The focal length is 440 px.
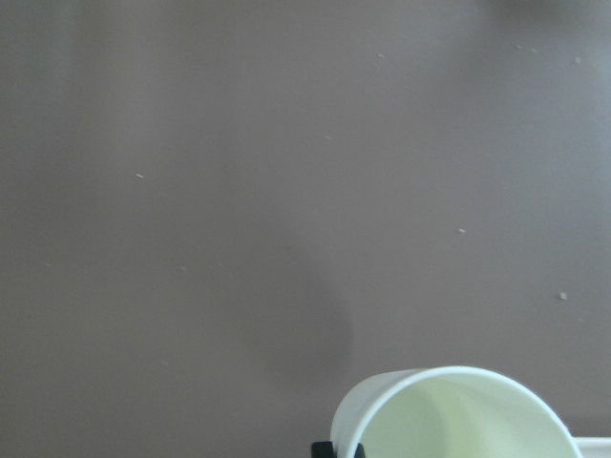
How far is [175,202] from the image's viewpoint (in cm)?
26.5

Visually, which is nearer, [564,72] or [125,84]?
[125,84]

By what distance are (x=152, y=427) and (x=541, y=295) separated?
0.811ft

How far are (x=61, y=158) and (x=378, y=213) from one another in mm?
193

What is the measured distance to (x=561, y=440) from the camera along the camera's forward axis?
0.570ft

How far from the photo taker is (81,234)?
25.5cm

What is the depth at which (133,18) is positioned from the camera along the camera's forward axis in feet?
0.918

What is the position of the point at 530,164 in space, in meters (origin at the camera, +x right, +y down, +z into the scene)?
(0.149, -0.045, 0.296)

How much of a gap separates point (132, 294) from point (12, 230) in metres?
0.077

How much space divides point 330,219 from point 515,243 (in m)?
0.121

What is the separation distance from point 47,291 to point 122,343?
5.1 centimetres

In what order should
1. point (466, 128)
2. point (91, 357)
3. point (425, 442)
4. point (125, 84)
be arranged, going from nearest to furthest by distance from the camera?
1. point (425, 442)
2. point (91, 357)
3. point (125, 84)
4. point (466, 128)

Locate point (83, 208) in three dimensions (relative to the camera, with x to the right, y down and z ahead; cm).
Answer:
(-12.9, -1.3, 25.8)

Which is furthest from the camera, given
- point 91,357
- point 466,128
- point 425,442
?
point 466,128

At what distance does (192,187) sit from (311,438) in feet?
0.531

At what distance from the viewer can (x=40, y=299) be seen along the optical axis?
9.72 inches

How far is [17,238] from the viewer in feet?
0.823

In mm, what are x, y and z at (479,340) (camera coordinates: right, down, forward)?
(107, 67, 273)

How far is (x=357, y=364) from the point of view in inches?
10.33

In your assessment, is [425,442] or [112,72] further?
[112,72]

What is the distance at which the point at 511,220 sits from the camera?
0.288m

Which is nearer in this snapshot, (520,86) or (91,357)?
(91,357)

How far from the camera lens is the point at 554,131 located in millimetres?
302
